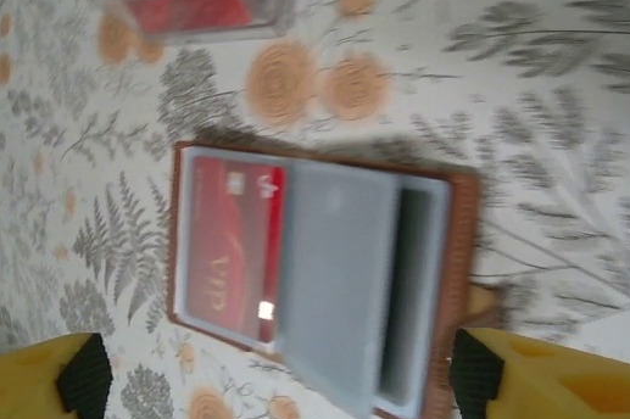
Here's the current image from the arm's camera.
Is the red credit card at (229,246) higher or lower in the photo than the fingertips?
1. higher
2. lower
1. higher
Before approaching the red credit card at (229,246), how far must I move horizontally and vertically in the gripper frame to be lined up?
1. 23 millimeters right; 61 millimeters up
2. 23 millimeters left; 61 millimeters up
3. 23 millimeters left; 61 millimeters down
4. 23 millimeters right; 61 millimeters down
3. 23 millimeters left; 61 millimeters down
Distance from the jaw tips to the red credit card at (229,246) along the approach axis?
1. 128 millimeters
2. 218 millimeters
1. 128 millimeters
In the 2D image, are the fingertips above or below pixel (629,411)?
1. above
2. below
1. above
